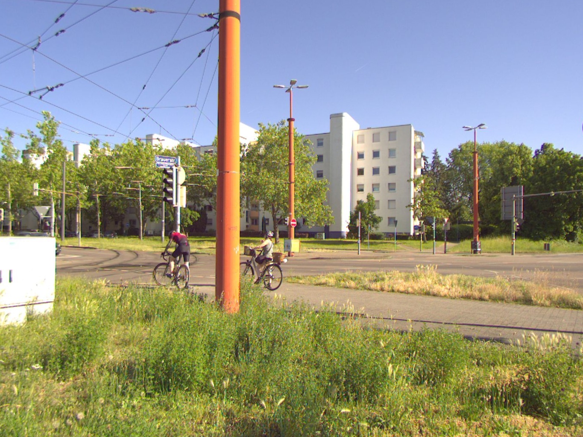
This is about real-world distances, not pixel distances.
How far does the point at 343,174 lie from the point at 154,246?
42.3m

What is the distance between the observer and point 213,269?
24.4 feet

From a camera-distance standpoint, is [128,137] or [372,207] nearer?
[128,137]

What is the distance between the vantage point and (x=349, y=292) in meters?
11.0

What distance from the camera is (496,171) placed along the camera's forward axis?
80774 mm

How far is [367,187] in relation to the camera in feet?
243

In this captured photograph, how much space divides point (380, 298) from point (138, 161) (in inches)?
1903

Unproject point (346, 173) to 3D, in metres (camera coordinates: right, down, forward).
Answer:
(9.20, -7.48, 73.47)

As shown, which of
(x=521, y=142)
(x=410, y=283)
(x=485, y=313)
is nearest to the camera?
(x=485, y=313)

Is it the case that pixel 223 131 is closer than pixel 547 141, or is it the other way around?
pixel 223 131

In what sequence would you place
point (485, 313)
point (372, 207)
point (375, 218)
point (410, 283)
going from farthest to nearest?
point (372, 207) → point (375, 218) → point (410, 283) → point (485, 313)

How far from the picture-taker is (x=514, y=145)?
265 ft

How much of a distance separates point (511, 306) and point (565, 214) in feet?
213

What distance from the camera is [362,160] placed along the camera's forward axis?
245 feet

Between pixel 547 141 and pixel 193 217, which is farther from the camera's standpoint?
pixel 547 141

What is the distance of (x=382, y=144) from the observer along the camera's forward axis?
241 feet

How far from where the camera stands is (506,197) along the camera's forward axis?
44128mm

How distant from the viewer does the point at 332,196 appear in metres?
72.1

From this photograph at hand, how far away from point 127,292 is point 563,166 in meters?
67.3

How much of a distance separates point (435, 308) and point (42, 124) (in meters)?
46.1

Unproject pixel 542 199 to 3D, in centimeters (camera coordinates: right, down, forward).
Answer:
(3380, -239, 6076)

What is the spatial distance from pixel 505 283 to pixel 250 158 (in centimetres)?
4740

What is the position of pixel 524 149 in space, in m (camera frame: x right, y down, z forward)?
(41.50, -11.80, 80.14)
